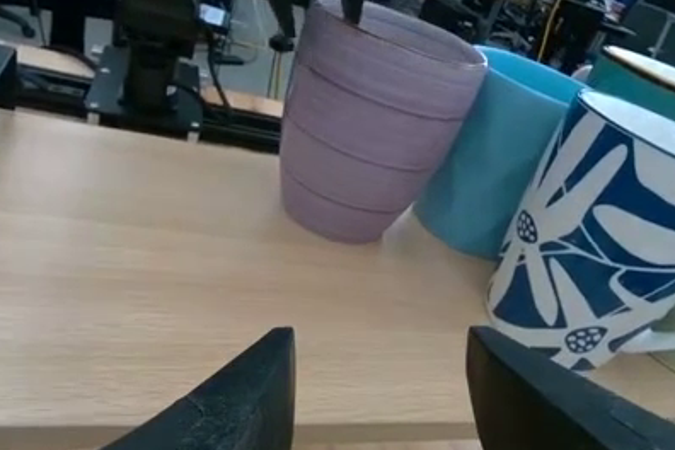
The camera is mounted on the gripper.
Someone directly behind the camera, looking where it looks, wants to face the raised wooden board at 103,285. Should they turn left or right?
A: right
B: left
B
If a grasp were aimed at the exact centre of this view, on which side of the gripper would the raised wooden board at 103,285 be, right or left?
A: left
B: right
A
